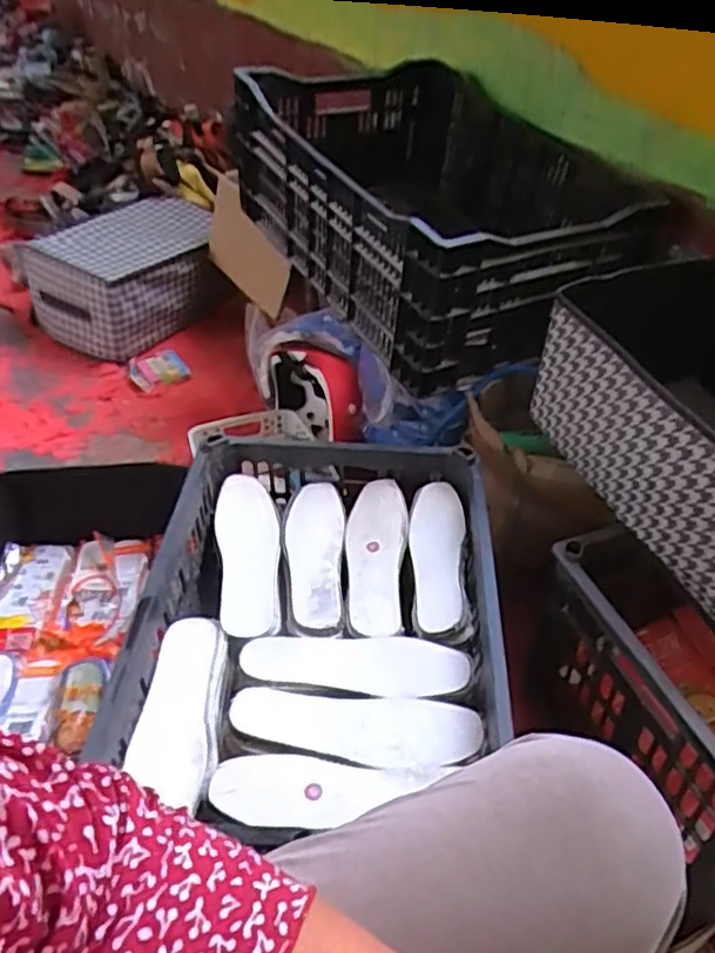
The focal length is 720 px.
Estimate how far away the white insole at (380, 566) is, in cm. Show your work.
Endpoints: (376, 480), (376, 636)
Physical size ≈ 18.0 cm
Size in pixels = 636 - 480 = 156 px
Distance = focal length × physical size / size in pixels = 720 × 18.0 / 156 = 83.1 cm
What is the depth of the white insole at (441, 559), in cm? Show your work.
Endpoints: (438, 481), (438, 637)
Physical size ≈ 17.9 cm
Size in pixels = 637 - 481 = 156 px
Distance = focal length × physical size / size in pixels = 720 × 17.9 / 156 = 82.6 cm
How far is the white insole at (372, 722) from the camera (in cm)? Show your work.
Endpoints: (228, 719), (484, 739)
Physical size ≈ 23.5 cm
Size in pixels = √((484 - 228)² + (739 - 719)²) = 257 px
Distance = focal length × physical size / size in pixels = 720 × 23.5 / 257 = 65.8 cm
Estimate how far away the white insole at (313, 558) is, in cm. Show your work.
Endpoints: (317, 482), (313, 635)
Physical size ≈ 17.5 cm
Size in pixels = √((317 - 313)² + (635 - 482)²) = 153 px
Distance = focal length × physical size / size in pixels = 720 × 17.5 / 153 = 82.4 cm
